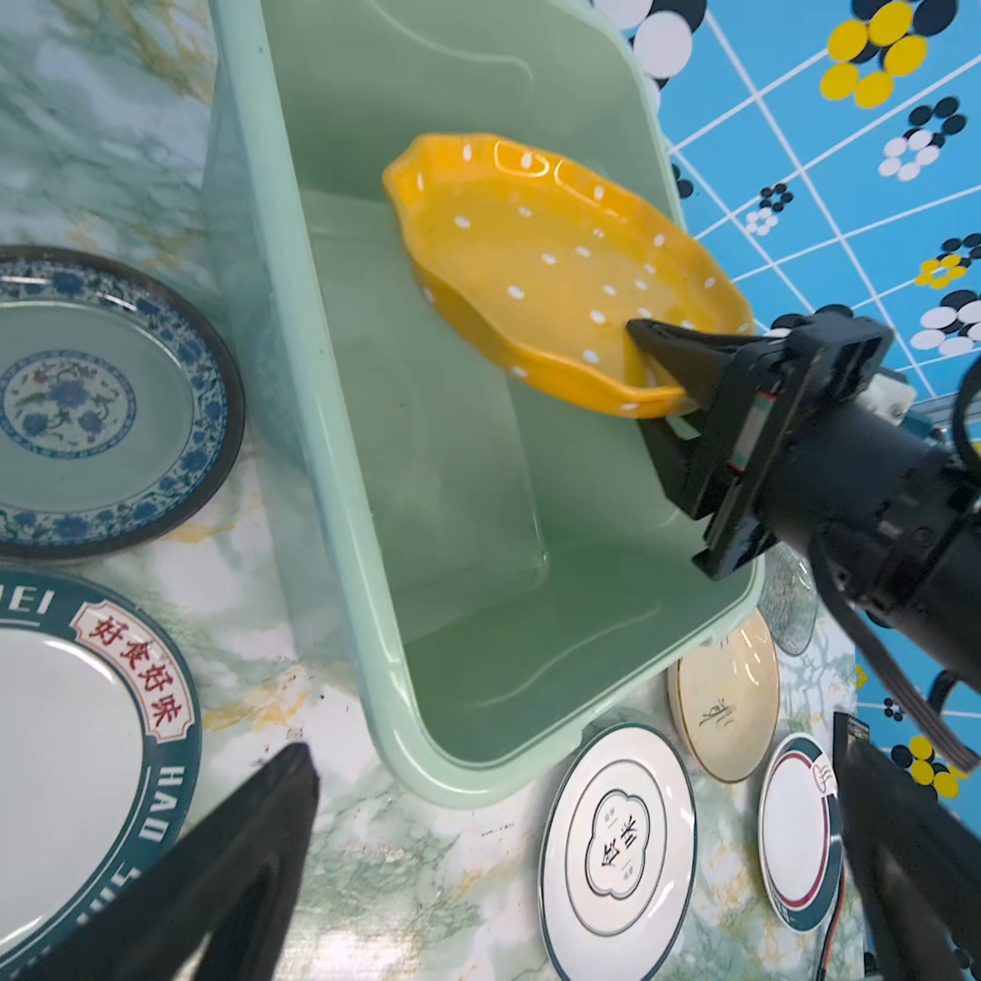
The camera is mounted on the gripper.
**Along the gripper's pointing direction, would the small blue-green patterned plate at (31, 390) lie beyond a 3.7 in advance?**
Yes.

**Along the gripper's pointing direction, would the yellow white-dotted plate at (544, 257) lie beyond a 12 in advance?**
No.

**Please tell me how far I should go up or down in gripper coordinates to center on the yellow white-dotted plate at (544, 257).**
4.8 cm up.

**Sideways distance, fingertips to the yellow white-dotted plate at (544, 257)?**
1.2 cm left.

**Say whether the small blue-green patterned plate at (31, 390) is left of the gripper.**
Yes.

